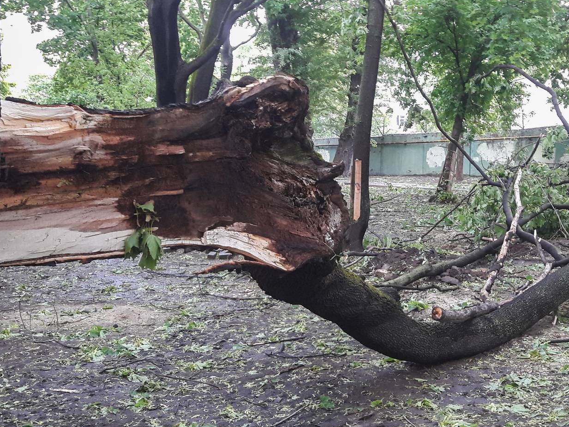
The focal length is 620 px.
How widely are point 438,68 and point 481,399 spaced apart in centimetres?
1153

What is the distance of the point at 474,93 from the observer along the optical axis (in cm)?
1331

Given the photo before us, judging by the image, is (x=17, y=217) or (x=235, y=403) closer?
(x=17, y=217)

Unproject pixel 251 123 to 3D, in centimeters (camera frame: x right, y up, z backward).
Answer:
(-15, 42, -294)

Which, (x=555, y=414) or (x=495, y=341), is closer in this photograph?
(x=555, y=414)

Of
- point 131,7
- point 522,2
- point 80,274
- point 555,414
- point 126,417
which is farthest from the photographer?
point 131,7

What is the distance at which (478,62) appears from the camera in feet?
42.7

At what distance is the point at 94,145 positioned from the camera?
2.79 meters

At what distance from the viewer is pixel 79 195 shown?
282 cm

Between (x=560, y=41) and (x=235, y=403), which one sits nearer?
(x=235, y=403)

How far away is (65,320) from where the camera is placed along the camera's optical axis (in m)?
6.09

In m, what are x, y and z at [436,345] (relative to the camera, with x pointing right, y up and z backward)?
(1.01, -0.88, -4.09)

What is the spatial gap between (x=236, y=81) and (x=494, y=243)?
405 cm

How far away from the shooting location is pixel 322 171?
325 cm

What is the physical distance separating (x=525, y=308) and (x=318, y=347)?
1.61 m

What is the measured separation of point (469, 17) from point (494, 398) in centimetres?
1043

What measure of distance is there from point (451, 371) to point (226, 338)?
79.7 inches

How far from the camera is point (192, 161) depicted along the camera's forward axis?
300 centimetres

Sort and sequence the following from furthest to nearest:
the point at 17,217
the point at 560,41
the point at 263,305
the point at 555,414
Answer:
the point at 560,41 → the point at 263,305 → the point at 555,414 → the point at 17,217

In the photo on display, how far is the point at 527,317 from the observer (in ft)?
14.6

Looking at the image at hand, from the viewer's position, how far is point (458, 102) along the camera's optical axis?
44.6 ft

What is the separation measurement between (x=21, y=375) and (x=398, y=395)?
265cm

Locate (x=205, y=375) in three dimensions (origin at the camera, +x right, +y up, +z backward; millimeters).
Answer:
(-552, -1140, -4475)
